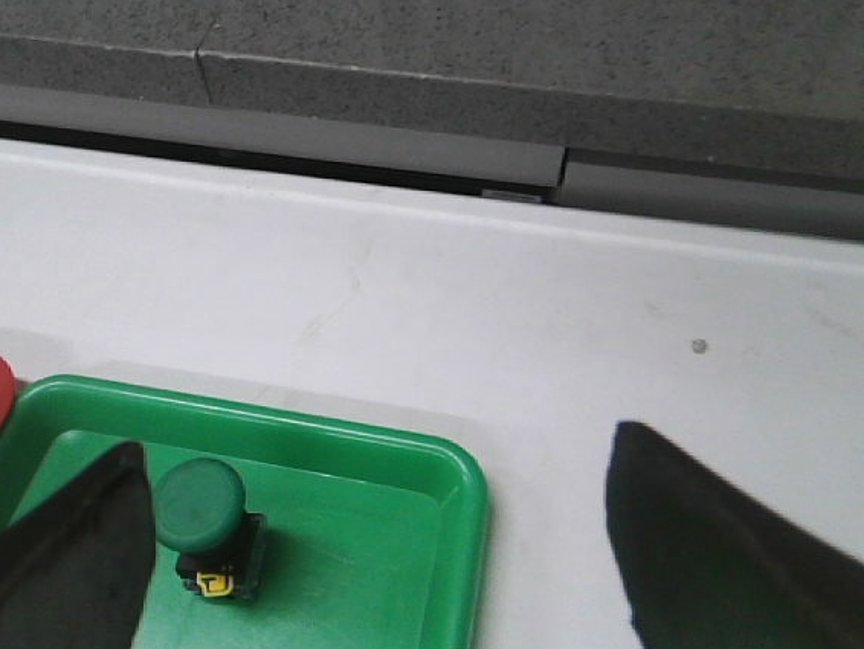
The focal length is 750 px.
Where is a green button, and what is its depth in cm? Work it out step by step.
Location: (200, 495)
Edges: (194, 460), (205, 550)
Size in pixels = √((205 - 194)² + (550 - 460)²) = 91 px
Physical size ≈ 3.6 cm
Distance from the camera = focal length × physical size / size in pixels = 750 × 3.6 / 91 = 29.7 cm
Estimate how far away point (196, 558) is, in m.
0.313
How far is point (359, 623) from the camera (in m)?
0.342
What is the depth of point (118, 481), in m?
0.099
